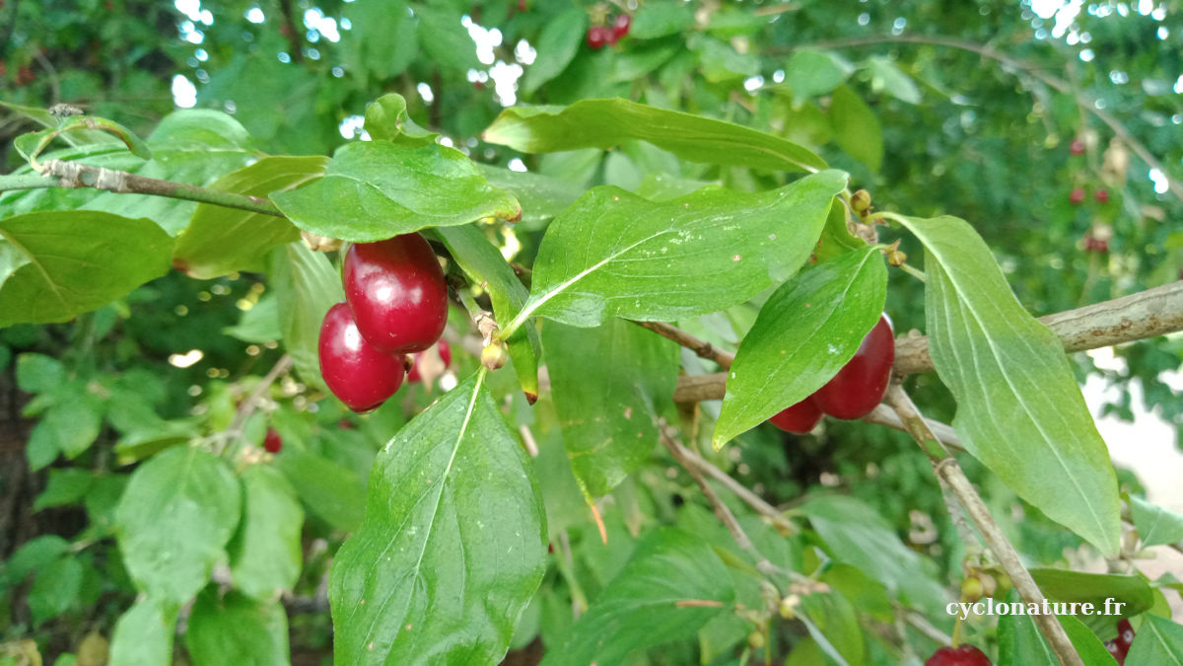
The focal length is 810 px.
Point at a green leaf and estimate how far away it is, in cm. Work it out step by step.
Position in the image: (650, 129)
Edge pixels: (496, 119), (824, 163)
Apparent size = √((824 − 496)² + (163 − 119)²) = 331 px
True size ≈ 5.5 cm
Depth = focal length × true size ÷ apparent size = 810 × 5.5 ÷ 331 = 13.5 cm
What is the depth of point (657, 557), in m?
0.193
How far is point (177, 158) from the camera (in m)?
0.129
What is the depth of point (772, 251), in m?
0.106
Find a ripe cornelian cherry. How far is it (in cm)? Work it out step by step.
Position in the image: (396, 293)
Edge pixels: (379, 241), (415, 351)
Apparent size = √((415 − 379)² + (351 − 241)²) = 116 px
True size ≈ 1.6 cm
Depth = focal length × true size ÷ apparent size = 810 × 1.6 ÷ 116 = 11.2 cm
